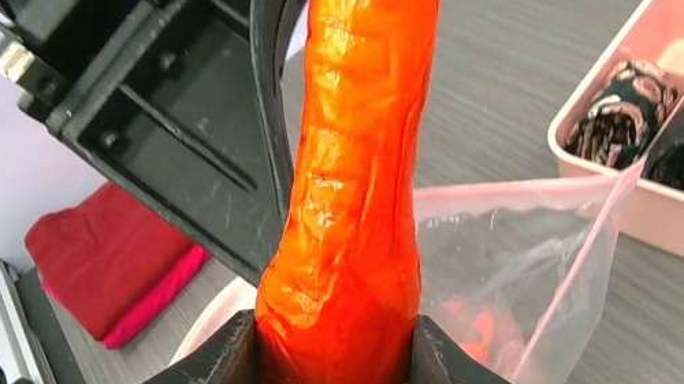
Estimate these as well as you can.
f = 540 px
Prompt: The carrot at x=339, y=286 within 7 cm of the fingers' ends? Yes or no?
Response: yes

